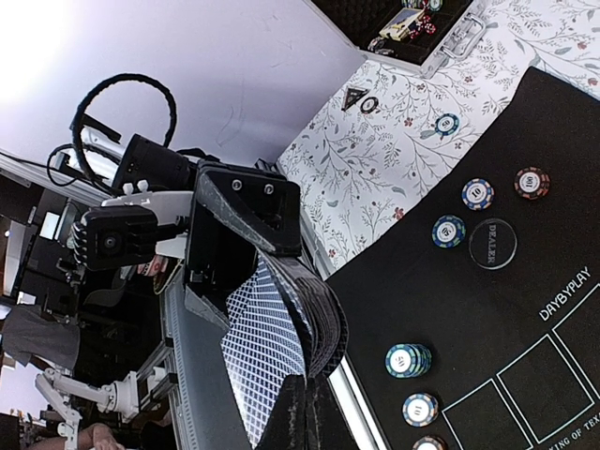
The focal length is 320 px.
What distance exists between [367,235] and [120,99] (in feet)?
1.903

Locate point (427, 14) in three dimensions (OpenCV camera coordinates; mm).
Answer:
(254, -421, 514)

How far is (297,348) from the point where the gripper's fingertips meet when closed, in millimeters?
16

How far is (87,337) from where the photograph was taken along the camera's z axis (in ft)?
8.276

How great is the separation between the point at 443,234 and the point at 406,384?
192 millimetres

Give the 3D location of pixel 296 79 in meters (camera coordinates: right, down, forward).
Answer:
(-0.012, -0.332, 0.686)

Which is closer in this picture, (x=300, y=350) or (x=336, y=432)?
(x=336, y=432)

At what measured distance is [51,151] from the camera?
1.913 feet

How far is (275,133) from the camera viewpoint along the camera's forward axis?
76.4cm

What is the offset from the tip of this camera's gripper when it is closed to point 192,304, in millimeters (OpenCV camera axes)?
(-74, 1, 106)

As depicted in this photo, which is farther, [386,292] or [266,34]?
[266,34]

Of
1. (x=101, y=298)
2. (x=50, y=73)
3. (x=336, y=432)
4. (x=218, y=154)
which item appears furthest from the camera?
(x=101, y=298)

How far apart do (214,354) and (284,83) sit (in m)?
0.633

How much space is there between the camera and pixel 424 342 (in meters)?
0.351

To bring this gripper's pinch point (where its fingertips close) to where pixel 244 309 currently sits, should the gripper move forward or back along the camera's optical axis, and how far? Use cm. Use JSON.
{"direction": "forward", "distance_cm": 6.5}

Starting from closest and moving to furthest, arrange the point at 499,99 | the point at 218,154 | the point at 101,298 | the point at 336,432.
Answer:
the point at 336,432
the point at 499,99
the point at 218,154
the point at 101,298

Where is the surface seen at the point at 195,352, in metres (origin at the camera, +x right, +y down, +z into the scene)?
(-0.262, 0.316, 0.716)

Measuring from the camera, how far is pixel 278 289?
131 mm

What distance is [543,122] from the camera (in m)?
0.311

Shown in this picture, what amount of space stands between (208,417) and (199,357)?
0.496ft

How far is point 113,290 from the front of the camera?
6.155 ft

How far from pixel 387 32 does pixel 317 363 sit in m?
0.664

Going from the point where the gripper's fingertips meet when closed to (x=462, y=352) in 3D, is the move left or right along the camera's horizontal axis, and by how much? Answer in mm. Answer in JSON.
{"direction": "right", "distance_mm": 182}

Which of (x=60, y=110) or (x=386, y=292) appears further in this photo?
(x=60, y=110)

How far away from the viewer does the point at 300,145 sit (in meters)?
0.693

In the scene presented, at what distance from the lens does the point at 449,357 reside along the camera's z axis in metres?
0.322

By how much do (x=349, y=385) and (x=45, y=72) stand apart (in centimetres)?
81.3
